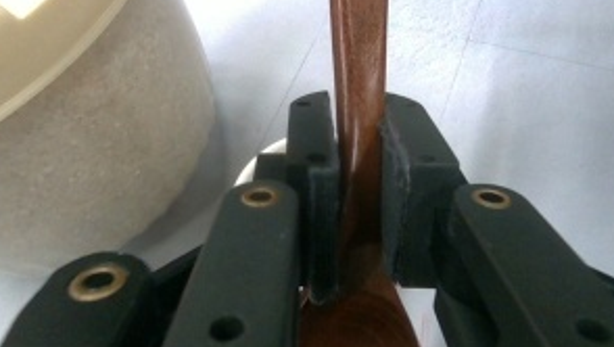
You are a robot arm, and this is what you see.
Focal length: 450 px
The surface at (282,70) and the surface at (353,289): distance?
=> 0.210 m
The surface at (218,103) and the surface at (589,53): distance?
=> 0.224 m
The surface at (523,21) and the surface at (42,141): distance?
=> 0.270 m
In this image, is the surface at (42,141) over 0.07 m away from the camera? Return a boolean.
=> True
Depth to the surface at (523,21), please.
=> 0.279 m
Checking: how far is the surface at (353,289) from my camera right now?
=> 0.098 m
How far from the camera would you say the surface at (282,70) is?
=> 0.286 m
how far away is the surface at (257,214) from the camera in this shot
=> 0.075 m
